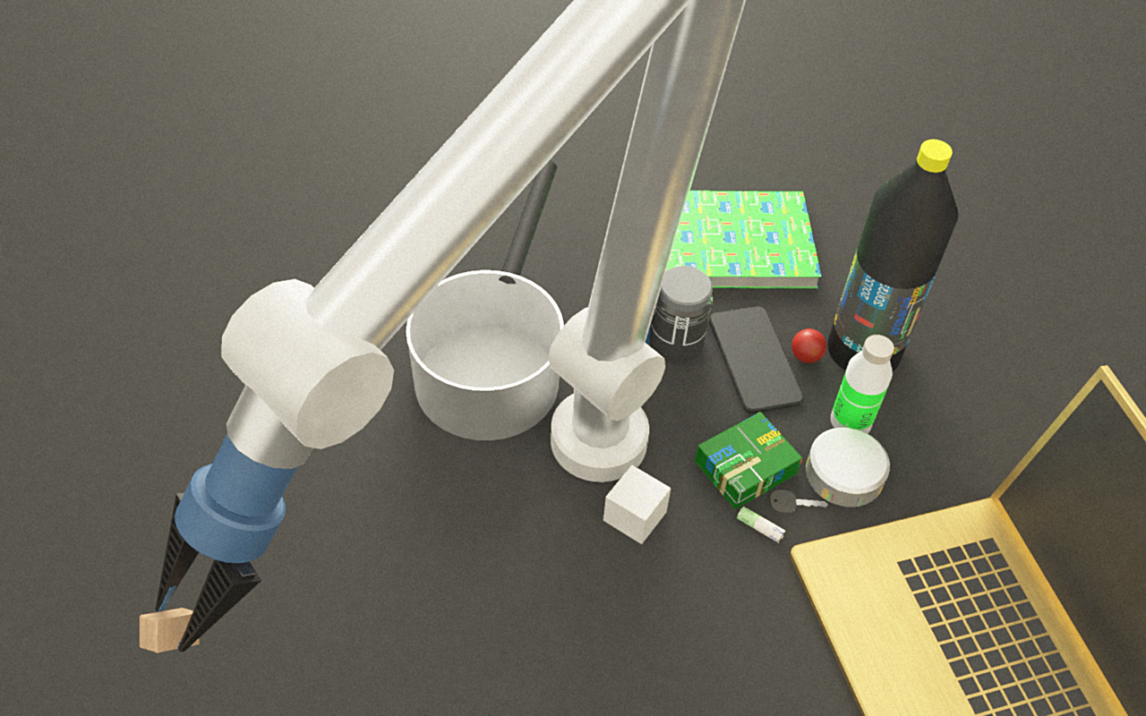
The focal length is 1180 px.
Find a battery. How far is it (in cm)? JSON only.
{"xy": [761, 524], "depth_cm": 123.7}
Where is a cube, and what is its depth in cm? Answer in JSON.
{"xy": [637, 504], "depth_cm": 120.6}
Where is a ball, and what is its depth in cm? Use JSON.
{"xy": [808, 345], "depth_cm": 136.4}
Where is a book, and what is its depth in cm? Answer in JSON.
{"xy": [748, 240], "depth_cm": 148.7}
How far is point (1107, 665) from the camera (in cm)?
113.1
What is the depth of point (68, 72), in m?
1.675
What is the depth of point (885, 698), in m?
1.123
